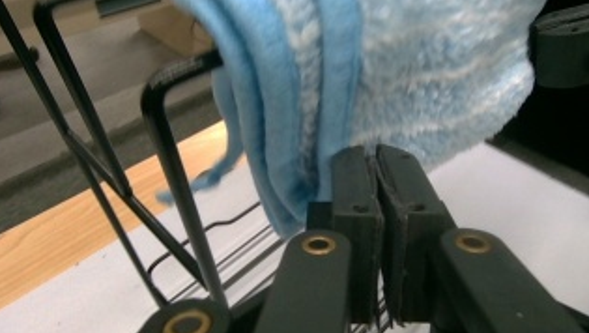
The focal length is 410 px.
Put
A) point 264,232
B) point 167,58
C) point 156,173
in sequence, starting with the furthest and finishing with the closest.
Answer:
point 167,58
point 156,173
point 264,232

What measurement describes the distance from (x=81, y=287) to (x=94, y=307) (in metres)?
0.02

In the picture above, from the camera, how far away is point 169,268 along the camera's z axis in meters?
0.35

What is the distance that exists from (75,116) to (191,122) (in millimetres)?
398

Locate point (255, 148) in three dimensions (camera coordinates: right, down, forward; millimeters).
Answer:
(-11, -5, 117)

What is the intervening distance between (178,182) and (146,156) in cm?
133.9

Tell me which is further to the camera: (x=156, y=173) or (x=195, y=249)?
(x=156, y=173)

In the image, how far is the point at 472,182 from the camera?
1.373 feet

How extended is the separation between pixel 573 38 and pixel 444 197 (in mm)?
281

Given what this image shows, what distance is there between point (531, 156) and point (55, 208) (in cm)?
131.9

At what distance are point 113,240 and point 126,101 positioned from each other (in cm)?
128.5

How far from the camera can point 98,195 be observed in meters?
0.21

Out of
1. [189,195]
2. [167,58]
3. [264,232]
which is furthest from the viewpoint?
[167,58]

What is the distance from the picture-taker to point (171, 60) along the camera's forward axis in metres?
1.77

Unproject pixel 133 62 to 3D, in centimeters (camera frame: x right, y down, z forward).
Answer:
(-67.6, -44.0, 176.3)

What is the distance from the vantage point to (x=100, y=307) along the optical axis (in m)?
0.33

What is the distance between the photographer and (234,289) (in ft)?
1.10

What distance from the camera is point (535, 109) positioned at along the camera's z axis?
115.3 centimetres

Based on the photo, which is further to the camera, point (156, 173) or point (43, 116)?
point (43, 116)

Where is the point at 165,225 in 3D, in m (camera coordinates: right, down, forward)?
(-0.118, 0.054, 0.386)

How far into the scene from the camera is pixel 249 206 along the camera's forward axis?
1.314 feet

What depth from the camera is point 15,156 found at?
4.414 ft

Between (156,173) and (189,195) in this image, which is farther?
(156,173)
